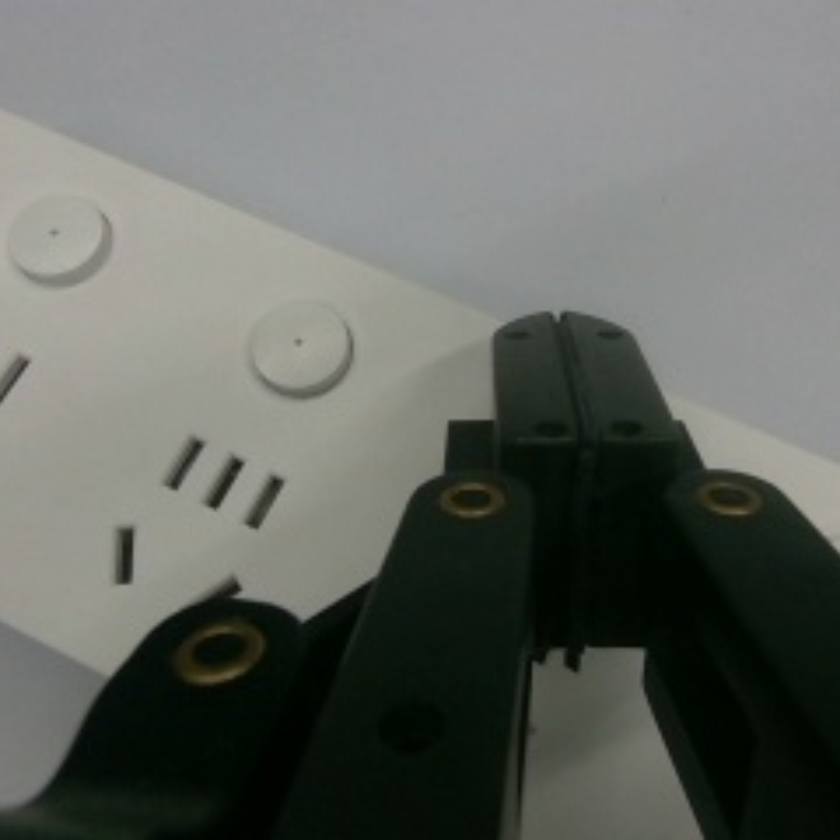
**Question:** In a Cartesian frame with y pointing up over the image, would subtracting the y of the smooth white plastic power strip from the y of the round button seen at 57,232 give a positive or negative number?
A) positive
B) negative
**Answer:** A)

**Question:** When the smooth white plastic power strip is dragged toward the photo's centre, which side of it leads, right or left?
A) left
B) right
**Answer:** B)

**Question:** A vertical line starts at the photo's centre and slides sideways. To reach a side edge without ever crossing the smooth white plastic power strip, which way should it slide, left or right?
A) left
B) right
**Answer:** B)

